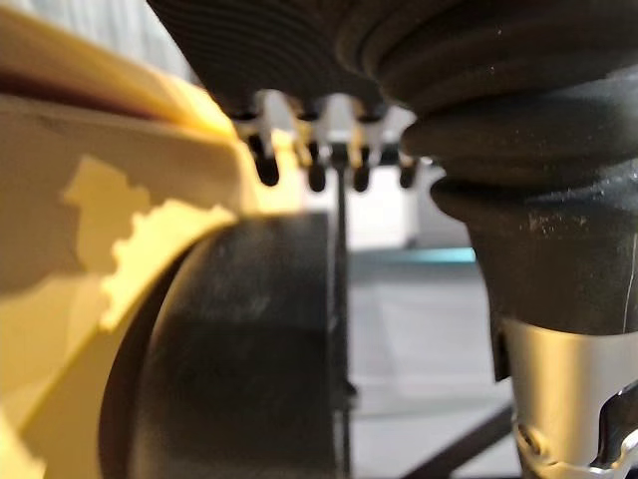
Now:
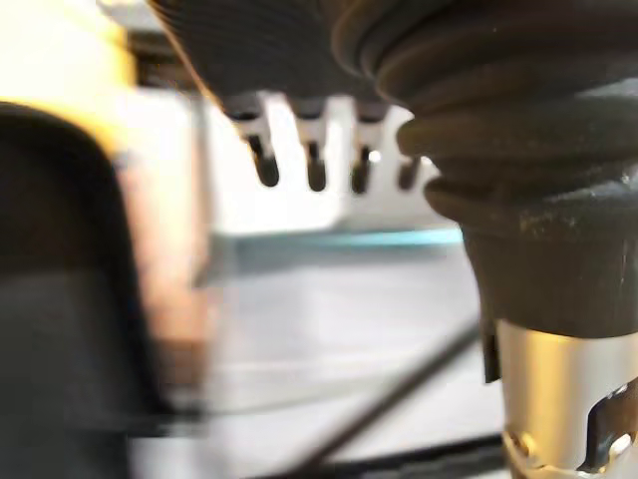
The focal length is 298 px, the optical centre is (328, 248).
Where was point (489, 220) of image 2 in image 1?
on the gripper
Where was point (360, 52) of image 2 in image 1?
on the gripper
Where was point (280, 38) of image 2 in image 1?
on the gripper
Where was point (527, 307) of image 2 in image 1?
on the gripper
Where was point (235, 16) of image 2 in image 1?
on the gripper
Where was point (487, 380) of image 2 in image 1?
on the gripper
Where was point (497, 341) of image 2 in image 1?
on the gripper
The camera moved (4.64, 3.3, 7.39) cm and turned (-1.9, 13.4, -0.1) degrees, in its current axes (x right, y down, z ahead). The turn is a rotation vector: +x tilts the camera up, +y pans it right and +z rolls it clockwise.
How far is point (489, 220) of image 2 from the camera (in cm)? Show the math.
Same point in image 1: it moves with the camera, so can't triangulate
Estimated depth ≈ 6.1 cm
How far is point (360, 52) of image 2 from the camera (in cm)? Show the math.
Same point in image 1: it moves with the camera, so can't triangulate
Estimated depth ≈ 6.7 cm
